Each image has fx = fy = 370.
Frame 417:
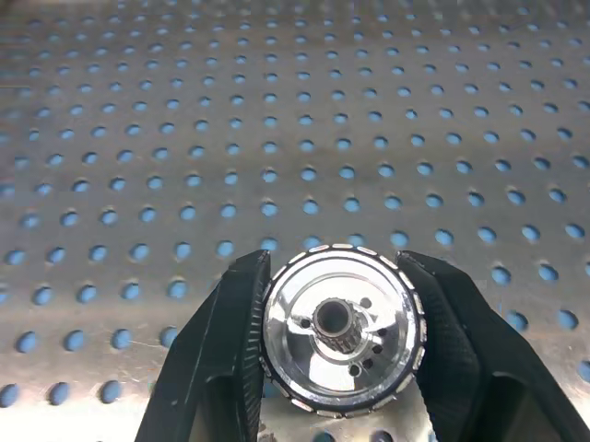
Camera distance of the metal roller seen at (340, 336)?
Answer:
approximately 7.6 centimeters
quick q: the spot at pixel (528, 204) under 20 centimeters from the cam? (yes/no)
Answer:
yes
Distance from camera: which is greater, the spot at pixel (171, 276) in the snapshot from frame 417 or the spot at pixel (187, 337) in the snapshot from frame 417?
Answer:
the spot at pixel (171, 276) in the snapshot from frame 417
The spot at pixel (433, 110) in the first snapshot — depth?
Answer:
approximately 18.4 centimeters
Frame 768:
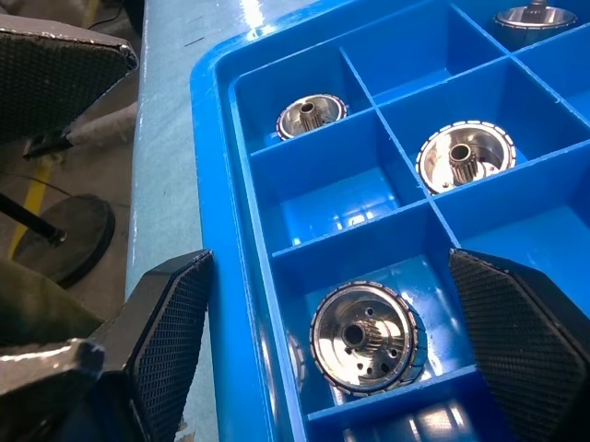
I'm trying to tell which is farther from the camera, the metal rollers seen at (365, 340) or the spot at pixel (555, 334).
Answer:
the metal rollers seen at (365, 340)
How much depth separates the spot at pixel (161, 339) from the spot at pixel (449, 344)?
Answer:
approximately 5.3 centimeters
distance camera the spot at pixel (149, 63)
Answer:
approximately 31.8 centimeters
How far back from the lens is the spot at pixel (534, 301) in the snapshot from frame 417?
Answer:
approximately 13.0 centimeters
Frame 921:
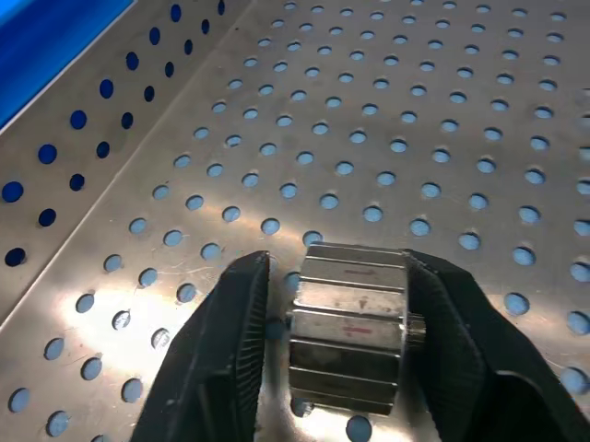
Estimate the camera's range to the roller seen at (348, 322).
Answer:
approximately 7.5 centimeters
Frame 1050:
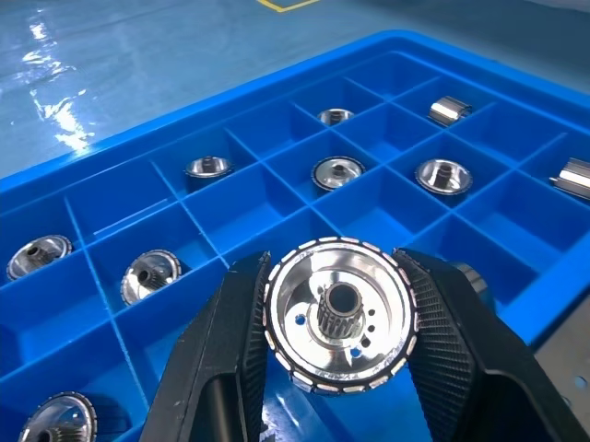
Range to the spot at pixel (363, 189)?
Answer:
approximately 21.9 centimeters
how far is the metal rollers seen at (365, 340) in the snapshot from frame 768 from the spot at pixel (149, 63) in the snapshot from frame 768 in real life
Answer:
approximately 30.6 centimeters
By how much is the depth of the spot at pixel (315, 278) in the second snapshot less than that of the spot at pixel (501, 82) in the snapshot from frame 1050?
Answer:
11.6 centimeters
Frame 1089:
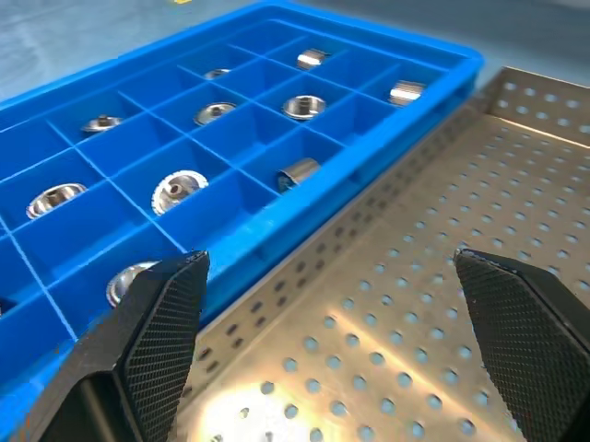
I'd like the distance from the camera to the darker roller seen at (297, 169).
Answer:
approximately 23.8 centimeters
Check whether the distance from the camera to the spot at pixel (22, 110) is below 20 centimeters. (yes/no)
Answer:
no
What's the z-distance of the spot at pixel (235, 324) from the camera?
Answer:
approximately 16.7 centimeters
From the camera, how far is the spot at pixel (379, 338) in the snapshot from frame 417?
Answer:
approximately 7.8 centimeters
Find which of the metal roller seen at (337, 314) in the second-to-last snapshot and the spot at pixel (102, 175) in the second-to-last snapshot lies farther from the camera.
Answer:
the spot at pixel (102, 175) in the second-to-last snapshot
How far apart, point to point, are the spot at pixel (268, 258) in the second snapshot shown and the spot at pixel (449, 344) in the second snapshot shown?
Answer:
approximately 6.8 centimeters
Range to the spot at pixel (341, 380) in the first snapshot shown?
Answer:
approximately 7.7 centimeters
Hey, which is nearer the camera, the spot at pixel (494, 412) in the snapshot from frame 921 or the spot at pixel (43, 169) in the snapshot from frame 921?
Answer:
the spot at pixel (494, 412) in the snapshot from frame 921
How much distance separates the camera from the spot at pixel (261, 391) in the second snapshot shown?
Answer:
approximately 8.5 centimeters
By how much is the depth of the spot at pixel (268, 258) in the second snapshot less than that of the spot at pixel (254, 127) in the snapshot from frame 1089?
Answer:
16.4 centimeters
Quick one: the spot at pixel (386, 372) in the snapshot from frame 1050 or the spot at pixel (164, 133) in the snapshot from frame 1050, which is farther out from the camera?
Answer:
the spot at pixel (164, 133) in the snapshot from frame 1050
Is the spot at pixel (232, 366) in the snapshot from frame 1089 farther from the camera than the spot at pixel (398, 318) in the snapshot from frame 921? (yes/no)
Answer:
yes
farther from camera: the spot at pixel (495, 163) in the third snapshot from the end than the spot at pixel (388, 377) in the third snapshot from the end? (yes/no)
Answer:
yes
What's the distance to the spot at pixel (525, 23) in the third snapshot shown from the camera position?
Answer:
approximately 16.4 centimeters
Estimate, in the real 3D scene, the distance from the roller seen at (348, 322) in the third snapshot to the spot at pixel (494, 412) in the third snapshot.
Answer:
approximately 2.9 centimeters
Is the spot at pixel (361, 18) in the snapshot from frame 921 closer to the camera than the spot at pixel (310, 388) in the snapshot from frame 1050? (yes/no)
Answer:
no
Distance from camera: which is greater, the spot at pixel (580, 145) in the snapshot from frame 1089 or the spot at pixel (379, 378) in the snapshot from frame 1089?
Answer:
the spot at pixel (580, 145) in the snapshot from frame 1089
